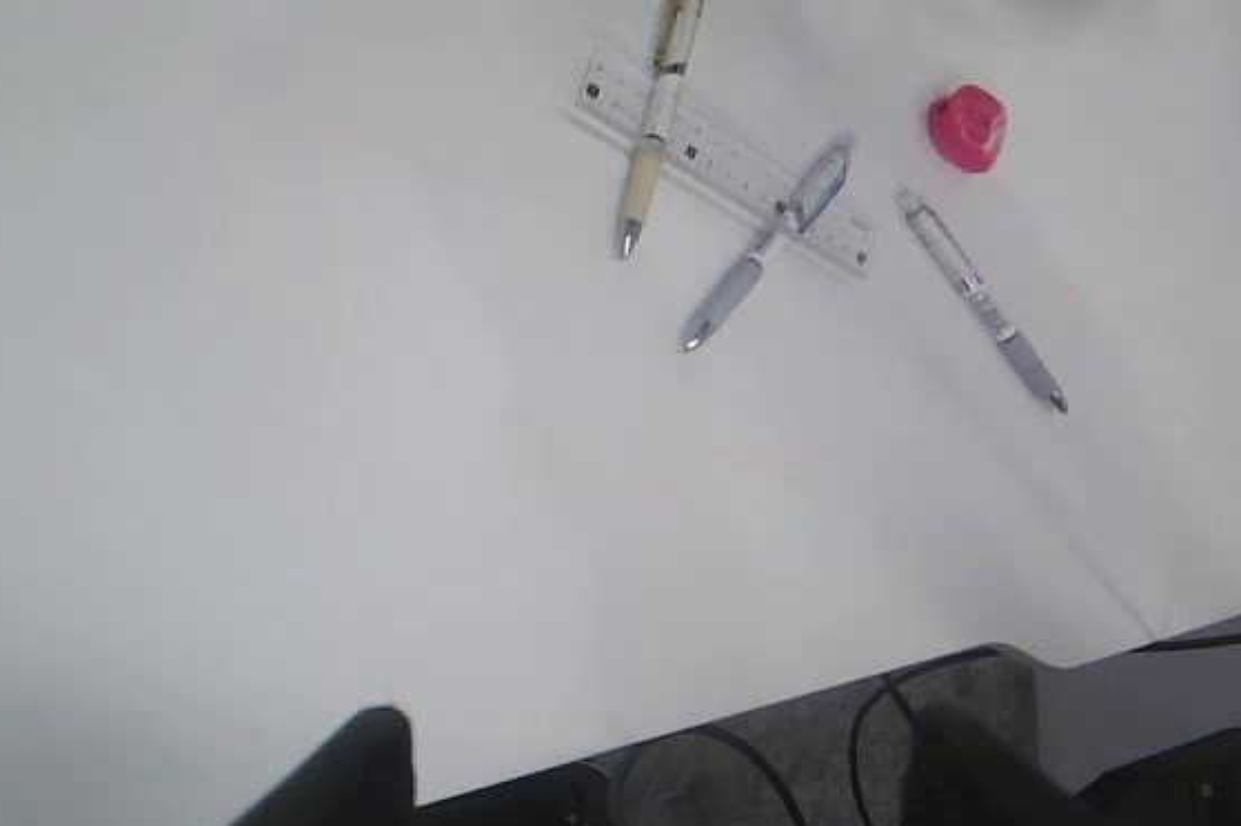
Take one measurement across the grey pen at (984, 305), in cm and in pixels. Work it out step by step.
True size ≈ 15.3 cm
Edge pixels: (901, 188), (1061, 412)
Apparent size = √((1061 - 901)² + (412 - 188)²) = 275 px
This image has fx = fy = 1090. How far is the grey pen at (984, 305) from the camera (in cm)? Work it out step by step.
Depth = focal length × true size / apparent size = 1090 × 15.3 / 275 = 60.6 cm
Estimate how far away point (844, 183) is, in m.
0.542
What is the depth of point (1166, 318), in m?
0.673
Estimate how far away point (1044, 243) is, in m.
0.621
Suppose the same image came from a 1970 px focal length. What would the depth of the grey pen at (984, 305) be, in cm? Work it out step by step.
Depth = focal length × true size / apparent size = 1970 × 15.3 / 275 = 109.6 cm
